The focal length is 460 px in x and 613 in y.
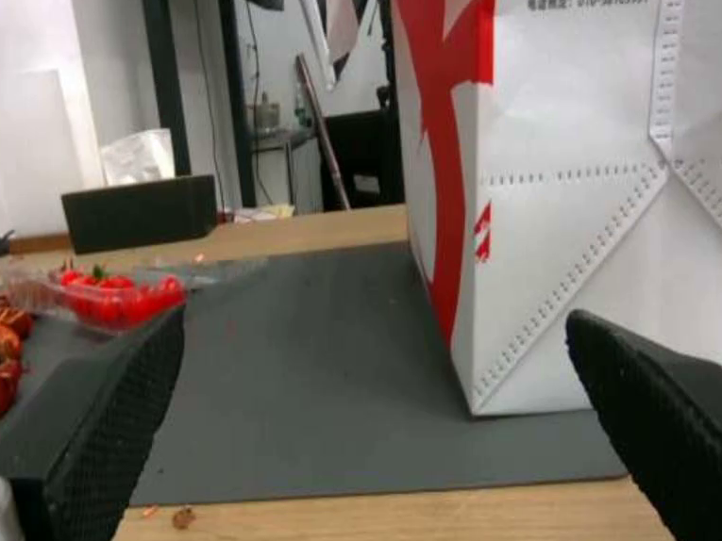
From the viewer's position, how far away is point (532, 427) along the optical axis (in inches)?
8.85

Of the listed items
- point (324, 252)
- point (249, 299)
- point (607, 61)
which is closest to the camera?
point (607, 61)

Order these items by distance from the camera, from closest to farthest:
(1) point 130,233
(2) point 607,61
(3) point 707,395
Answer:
(3) point 707,395
(2) point 607,61
(1) point 130,233

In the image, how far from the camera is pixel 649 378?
9.3 cm

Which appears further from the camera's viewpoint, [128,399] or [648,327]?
[648,327]

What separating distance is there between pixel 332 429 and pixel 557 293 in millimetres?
124

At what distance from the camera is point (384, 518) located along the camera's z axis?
0.183 m

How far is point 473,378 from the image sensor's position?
229 mm

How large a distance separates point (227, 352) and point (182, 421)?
0.080 metres

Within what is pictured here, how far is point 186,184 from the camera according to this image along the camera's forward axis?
0.744m

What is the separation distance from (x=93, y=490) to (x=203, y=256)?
1.967 feet

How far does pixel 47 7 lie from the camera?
2.546ft

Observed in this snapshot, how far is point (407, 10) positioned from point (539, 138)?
0.466 feet

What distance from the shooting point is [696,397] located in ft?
0.279

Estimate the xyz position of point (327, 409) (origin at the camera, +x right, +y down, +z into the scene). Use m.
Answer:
(-0.019, 0.060, 0.257)

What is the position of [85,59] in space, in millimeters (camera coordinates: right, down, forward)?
(-499, -286, 797)

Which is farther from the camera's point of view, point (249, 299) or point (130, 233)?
point (130, 233)

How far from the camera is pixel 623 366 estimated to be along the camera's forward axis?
10.1cm

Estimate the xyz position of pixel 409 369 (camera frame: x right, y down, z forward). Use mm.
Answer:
(30, 48, 287)

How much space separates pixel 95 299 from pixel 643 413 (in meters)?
0.398

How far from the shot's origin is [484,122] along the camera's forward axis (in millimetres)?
208

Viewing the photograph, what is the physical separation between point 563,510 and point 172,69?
37.70 inches
